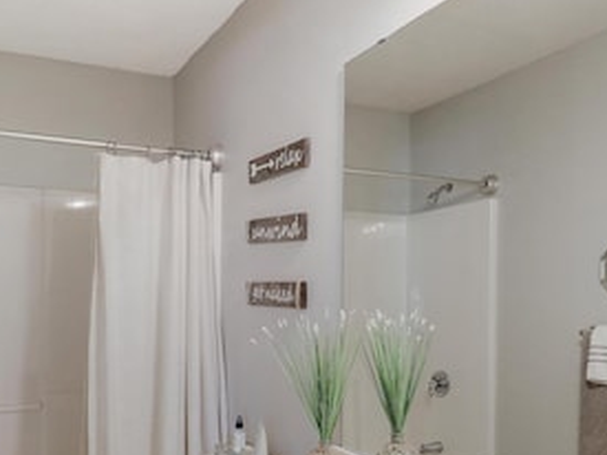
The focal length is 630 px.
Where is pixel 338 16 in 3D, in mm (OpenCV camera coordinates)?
(96, -587, 1919)

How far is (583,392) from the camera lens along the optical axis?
1.15m

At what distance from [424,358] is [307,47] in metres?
1.06

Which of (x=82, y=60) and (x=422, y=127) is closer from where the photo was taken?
(x=422, y=127)

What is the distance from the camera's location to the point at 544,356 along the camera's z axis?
4.09 ft

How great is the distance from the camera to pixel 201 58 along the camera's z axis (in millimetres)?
2984

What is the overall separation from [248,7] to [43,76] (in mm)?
1212

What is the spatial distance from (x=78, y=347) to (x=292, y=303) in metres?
1.59

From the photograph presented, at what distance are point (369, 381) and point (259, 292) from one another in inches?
28.6

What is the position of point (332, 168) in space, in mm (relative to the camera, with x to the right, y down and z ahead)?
(79, -158, 1871)

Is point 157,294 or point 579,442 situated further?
point 157,294

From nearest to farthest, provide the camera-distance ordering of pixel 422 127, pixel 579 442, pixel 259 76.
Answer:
pixel 579 442, pixel 422 127, pixel 259 76

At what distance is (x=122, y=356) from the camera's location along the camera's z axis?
2.42 meters

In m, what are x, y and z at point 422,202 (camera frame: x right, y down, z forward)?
(0.28, -0.05, 1.54)

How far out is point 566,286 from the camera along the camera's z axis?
121 cm

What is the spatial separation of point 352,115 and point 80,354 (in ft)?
6.68

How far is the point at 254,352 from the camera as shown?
2298 mm

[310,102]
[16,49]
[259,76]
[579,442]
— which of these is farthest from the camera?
[16,49]

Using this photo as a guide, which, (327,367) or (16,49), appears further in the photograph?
(16,49)

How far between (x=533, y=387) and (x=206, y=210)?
5.39ft

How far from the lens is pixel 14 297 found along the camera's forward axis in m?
3.02

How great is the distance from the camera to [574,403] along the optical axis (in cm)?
117

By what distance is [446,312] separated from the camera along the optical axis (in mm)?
1472
